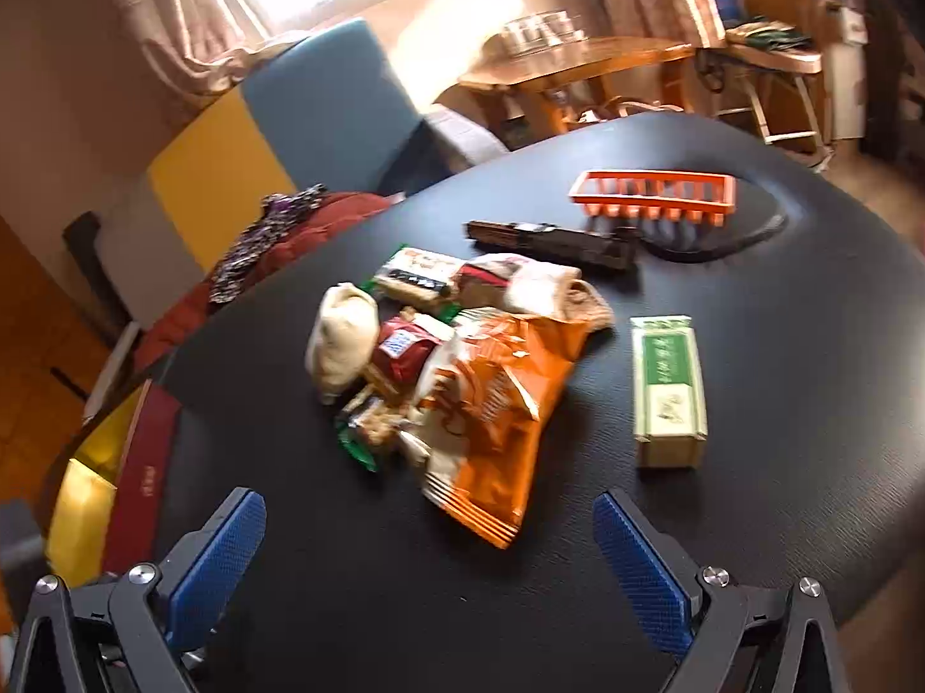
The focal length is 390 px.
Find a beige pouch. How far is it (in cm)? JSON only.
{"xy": [342, 338], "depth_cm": 25.8}
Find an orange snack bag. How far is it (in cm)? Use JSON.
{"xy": [493, 400], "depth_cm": 17.0}
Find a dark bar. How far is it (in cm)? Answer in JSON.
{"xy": [556, 240], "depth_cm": 26.8}
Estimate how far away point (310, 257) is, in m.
0.51
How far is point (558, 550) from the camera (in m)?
0.16
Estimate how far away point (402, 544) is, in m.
0.20
